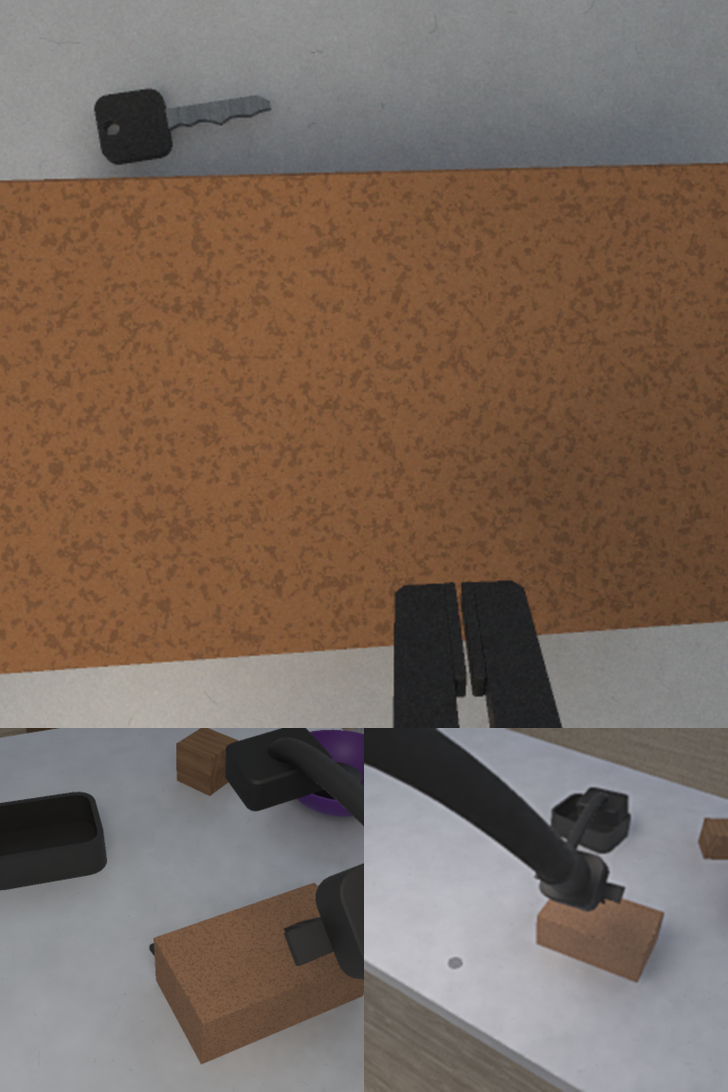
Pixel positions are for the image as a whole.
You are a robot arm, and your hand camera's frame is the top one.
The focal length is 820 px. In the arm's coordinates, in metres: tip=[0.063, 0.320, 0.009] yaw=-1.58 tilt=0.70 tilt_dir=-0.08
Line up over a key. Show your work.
Key: pixel (157, 121)
Going straight down, the gripper lands at: (418, 541)
Offset right in the picture ≈ -0.060 m
Offset up in the picture ≈ 0.105 m
Picture right, in the arm's axes = (cos(yaw), sin(yaw)) = (cos(-1.58), sin(-1.58)) = (-0.009, -1.000)
Picture up, in the arm's axes = (-sin(yaw), cos(yaw)) = (1.000, -0.009)
Move = offset right × picture right + offset up × picture up = -0.060 × (-0.009, -1.000) + 0.105 × (1.000, -0.009) = (0.106, 0.059) m
Target = tip + move = (0.063, 0.320) + (0.106, 0.059) = (0.169, 0.379) m
Length of the move = √(0.106² + 0.059²) = 0.121 m
Lined up already (within 0.02 m)? 0.121 ≥ 0.02, so no
